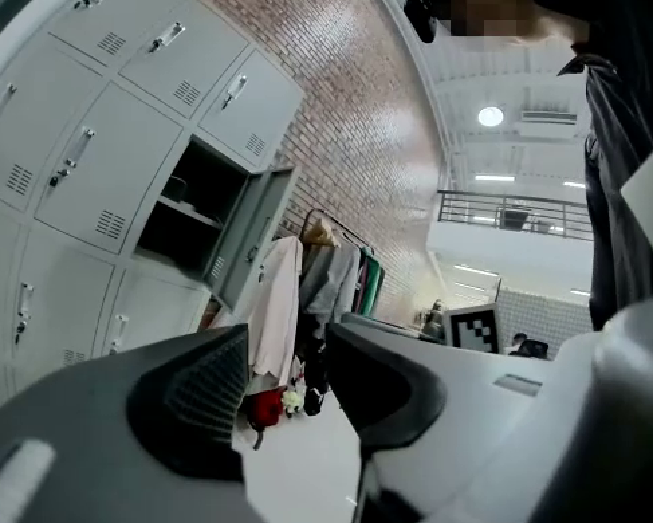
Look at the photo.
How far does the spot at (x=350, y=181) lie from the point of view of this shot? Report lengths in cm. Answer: Approx. 183.3 centimetres.
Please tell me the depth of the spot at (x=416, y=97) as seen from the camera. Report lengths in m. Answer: Approx. 2.942 metres.
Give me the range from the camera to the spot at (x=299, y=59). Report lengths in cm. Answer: Approx. 104.7 centimetres.
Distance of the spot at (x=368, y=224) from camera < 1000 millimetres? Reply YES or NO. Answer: NO.
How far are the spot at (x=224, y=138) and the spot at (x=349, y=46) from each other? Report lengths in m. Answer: Approx. 2.065 metres.
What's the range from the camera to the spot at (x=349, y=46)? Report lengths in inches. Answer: Approx. 54.9 inches.
